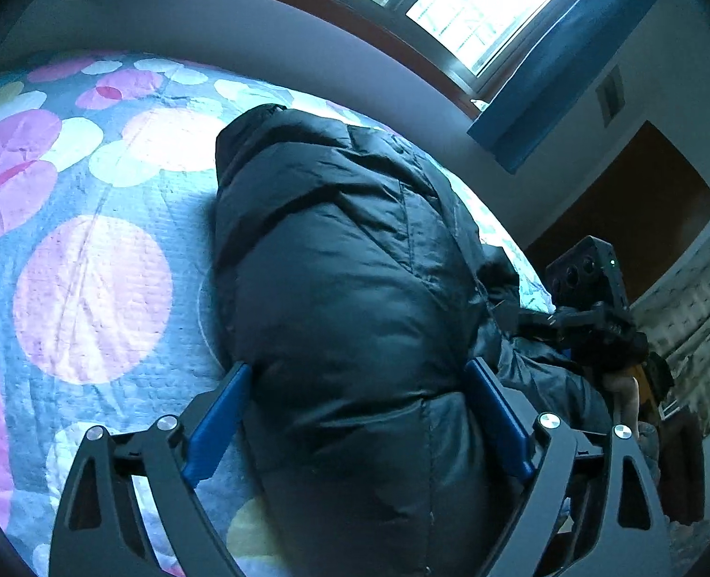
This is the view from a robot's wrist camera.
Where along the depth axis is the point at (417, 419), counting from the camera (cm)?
9.3
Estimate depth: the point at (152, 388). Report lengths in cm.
12.7
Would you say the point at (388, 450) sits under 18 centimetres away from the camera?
Yes
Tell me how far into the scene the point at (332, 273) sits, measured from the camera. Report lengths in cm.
11.5
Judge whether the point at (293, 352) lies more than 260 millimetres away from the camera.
No
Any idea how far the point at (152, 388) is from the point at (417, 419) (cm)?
14.1
